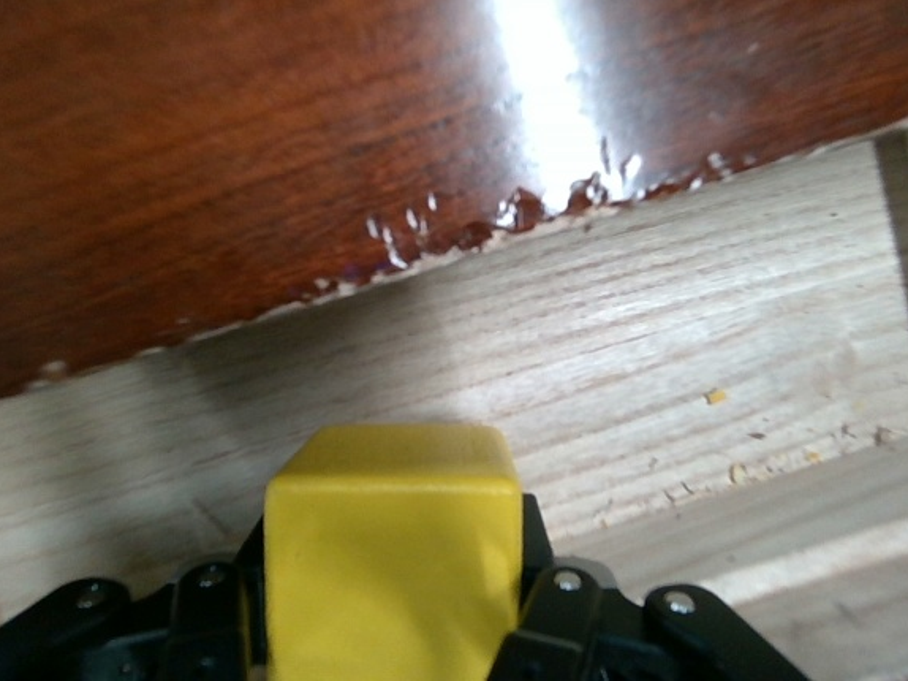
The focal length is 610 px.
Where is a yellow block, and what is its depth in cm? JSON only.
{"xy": [394, 521], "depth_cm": 11.4}
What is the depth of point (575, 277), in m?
0.182
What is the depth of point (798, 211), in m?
0.184
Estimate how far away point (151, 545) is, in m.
0.183
